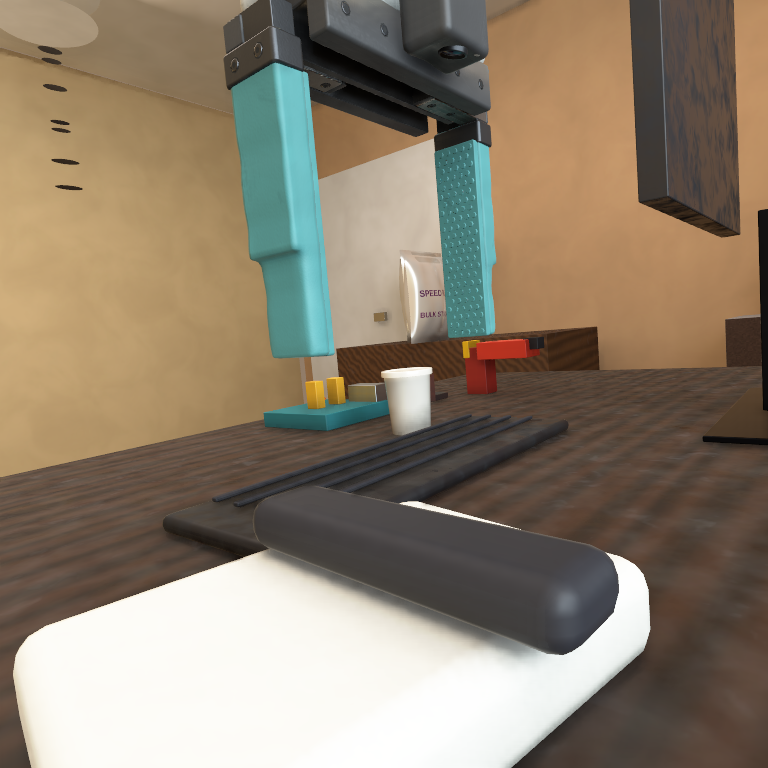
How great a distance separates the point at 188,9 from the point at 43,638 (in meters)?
3.415

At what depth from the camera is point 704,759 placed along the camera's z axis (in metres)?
0.206

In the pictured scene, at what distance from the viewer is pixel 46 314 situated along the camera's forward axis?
3.263 meters

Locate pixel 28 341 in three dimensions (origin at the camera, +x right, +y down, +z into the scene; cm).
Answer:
(-205.8, -24.6, 319.0)

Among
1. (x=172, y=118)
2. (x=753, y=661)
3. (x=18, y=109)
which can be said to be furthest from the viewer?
(x=172, y=118)

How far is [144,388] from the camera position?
146.24 inches

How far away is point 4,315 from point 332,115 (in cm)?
254.8

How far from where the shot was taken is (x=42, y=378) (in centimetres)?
324.4

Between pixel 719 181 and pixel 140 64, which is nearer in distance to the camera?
pixel 719 181

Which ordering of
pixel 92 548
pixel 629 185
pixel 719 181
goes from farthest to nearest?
1. pixel 629 185
2. pixel 719 181
3. pixel 92 548

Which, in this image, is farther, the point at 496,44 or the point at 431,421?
the point at 496,44

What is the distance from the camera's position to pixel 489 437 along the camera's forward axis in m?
0.733

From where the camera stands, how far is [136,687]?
0.652ft

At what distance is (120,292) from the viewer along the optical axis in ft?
11.802

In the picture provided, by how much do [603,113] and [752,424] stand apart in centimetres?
269.2

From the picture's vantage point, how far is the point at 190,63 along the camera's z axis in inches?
133.00

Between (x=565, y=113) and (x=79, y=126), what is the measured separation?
2.904 metres

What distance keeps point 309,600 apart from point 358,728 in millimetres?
88

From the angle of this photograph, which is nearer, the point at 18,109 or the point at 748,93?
the point at 748,93

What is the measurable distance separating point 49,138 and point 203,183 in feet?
3.369

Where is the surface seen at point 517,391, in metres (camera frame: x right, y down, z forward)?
(0.320, 0.018, 1.321)

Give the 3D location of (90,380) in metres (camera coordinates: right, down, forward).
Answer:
(-1.837, -0.022, 3.450)

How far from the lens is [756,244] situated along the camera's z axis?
2.523 metres
